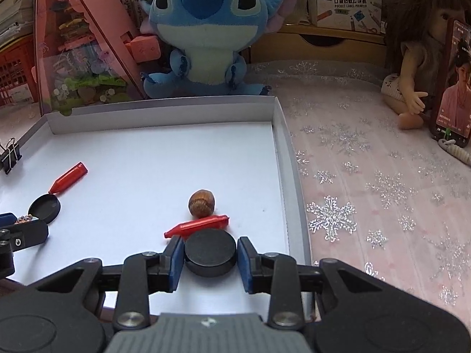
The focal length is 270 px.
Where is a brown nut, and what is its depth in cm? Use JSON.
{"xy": [201, 203], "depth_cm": 18.7}
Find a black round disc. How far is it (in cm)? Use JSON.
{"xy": [210, 251], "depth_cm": 14.4}
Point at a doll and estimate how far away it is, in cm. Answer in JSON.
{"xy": [417, 68], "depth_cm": 26.5}
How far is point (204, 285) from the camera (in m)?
0.150
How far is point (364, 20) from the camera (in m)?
0.320
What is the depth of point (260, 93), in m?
0.304
